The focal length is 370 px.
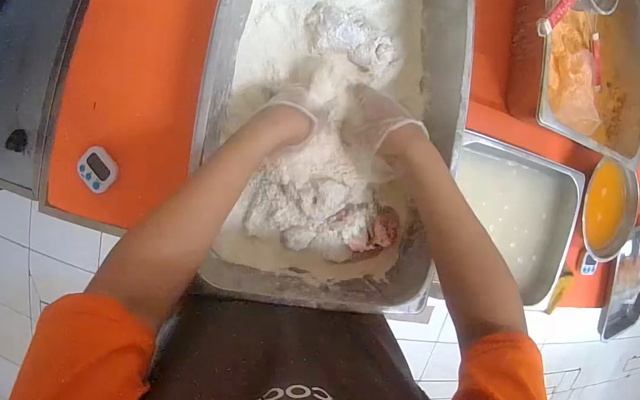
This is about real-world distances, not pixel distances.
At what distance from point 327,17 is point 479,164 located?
1.077ft

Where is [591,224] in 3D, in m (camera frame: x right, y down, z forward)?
(0.633, 0.069, 0.680)

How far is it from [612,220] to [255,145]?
86.4 cm

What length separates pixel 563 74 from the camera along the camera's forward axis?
57.2 cm

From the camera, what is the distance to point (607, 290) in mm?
733

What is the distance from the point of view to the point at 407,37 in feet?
1.813

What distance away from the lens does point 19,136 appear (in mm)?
467

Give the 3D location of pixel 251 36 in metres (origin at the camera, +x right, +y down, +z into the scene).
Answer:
(-0.100, -0.241, 0.497)

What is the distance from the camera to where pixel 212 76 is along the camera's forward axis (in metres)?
0.389

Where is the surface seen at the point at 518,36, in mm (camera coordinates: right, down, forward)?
(395, -311, 589)

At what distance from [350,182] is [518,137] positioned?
0.370 meters

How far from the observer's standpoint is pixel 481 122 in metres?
0.614

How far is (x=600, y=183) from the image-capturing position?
2.152 ft

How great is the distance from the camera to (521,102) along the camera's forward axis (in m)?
0.612

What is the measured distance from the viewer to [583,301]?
71.3cm
